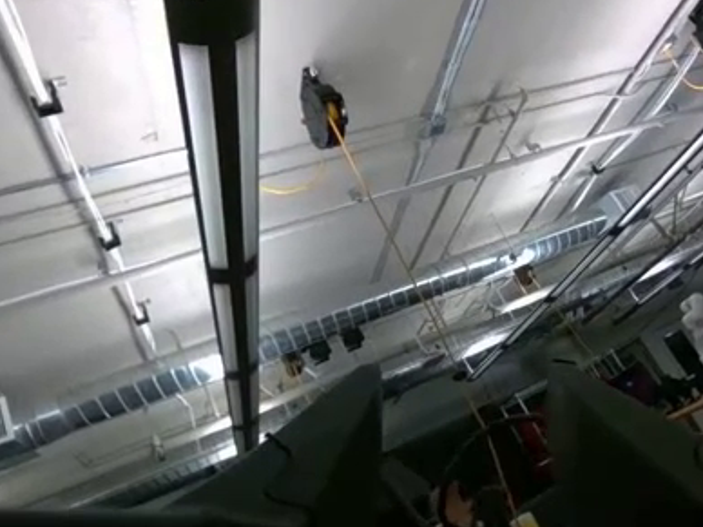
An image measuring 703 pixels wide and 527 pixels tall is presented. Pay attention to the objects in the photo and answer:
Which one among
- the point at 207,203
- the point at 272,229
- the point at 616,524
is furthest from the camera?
the point at 272,229

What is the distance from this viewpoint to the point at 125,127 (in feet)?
7.926

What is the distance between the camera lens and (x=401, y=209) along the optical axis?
12.133 ft

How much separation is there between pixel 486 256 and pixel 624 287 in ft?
5.203

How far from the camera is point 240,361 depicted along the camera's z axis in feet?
9.402

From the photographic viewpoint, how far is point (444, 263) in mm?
4442

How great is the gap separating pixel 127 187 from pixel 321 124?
0.912 m

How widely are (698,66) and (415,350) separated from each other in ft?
9.926

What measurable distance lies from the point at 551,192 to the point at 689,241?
67.19 inches

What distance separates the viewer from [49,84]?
6.908 ft

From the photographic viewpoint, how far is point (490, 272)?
14.835 ft

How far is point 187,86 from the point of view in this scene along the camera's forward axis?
1420 mm

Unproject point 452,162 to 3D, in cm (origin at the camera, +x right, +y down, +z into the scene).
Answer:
(61.1, -60.7, 350.6)

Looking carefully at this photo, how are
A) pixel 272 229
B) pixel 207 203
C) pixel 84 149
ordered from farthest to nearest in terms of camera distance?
1. pixel 272 229
2. pixel 84 149
3. pixel 207 203

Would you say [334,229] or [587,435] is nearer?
[587,435]

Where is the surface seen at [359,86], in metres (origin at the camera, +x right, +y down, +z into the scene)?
(0.044, -0.806, 2.706)

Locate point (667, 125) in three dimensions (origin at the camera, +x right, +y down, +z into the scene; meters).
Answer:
(2.356, -1.027, 4.185)

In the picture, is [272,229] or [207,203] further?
[272,229]

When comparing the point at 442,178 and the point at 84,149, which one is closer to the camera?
the point at 84,149

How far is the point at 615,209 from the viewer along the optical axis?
478.8 centimetres

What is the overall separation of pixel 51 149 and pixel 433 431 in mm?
3504

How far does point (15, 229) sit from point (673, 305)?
5060mm

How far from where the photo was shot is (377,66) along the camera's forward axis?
264.0 cm
